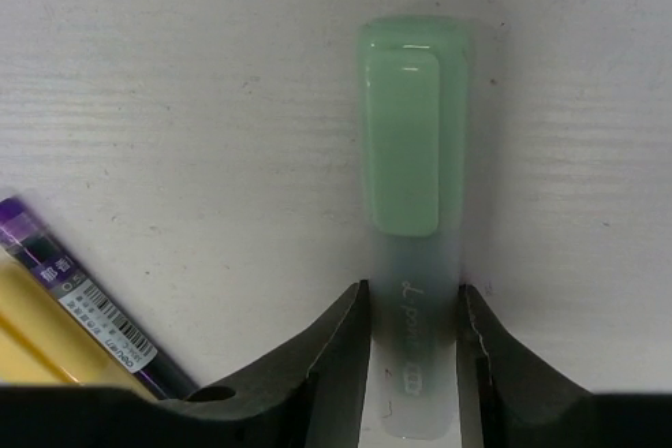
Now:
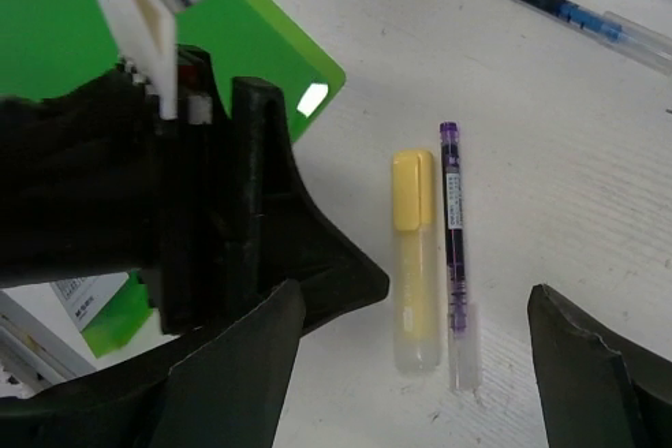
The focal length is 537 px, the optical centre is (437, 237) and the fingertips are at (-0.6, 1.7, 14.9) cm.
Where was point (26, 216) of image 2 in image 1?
out of view
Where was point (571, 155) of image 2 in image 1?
[247, 176]
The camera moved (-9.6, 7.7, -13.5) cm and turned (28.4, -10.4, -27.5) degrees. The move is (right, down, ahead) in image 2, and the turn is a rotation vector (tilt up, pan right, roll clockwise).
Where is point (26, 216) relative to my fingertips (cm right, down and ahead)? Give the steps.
Same point in image 1: out of view, so can't triangulate
Estimated depth ≈ 15.6 cm
Right of the camera ≈ -12.1 cm
Down from the camera ≈ -0.6 cm
From the fingertips = (right, down, depth) - fingertips = (-12.1, -0.6, 15.6) - (-0.6, 1.7, 14.9) = (-11.5, -2.3, 0.7) cm
Between the fingers? no
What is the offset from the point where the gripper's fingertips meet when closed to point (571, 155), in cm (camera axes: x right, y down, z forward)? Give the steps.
Same point in image 1: (247, 176)
Lens distortion: small
Corrected for the turn = (247, 176) rotated by (-28.4, 10.4, 27.5) degrees = (330, 379)
Disparity in x = 330 - 571 = -241 px
Pixels from centre = 330 - 437 = -107 px
Depth = (focal length * move right - pixels from centre * move ahead) / disparity = (537 * (-9.6) - (-107) * (-13.5)) / (-241) = (-5155.2 - 1444.5) / (-241) = -6599.7 / (-241) = 27.4 cm
Right of the camera = (x - centre x) * depth / focal length = (571 - 437) * 27.4 / 537 = 6.8 cm
Down from the camera = (y - centre y) * depth / focal length = (155 - 237) * 27.4 / 537 = -4.2 cm
From the fingertips = (right, down, depth) - fingertips = (6.8, -4.2, 27.4) - (-0.6, 1.7, 14.9) = (7.4, -5.9, 12.5) cm
Between the fingers? no
